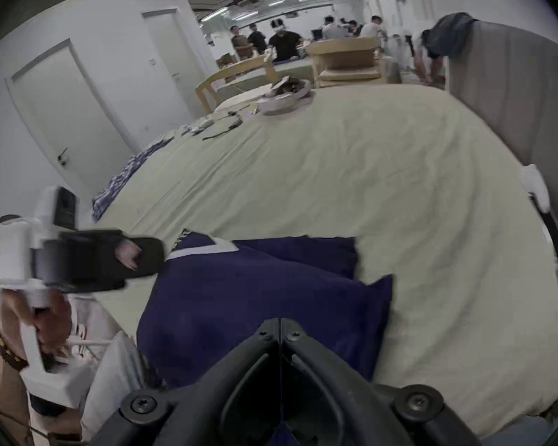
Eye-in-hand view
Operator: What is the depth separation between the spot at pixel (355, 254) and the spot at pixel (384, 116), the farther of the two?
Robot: 23.0 cm.
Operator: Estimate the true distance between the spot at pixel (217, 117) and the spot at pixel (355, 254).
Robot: 105.1 cm.
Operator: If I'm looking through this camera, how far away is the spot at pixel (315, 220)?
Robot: 29.9 cm.
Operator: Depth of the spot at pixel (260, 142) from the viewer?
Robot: 53.5 cm.
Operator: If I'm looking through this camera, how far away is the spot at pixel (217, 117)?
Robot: 96.2 cm.
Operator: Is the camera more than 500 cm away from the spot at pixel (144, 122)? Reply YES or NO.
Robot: NO.
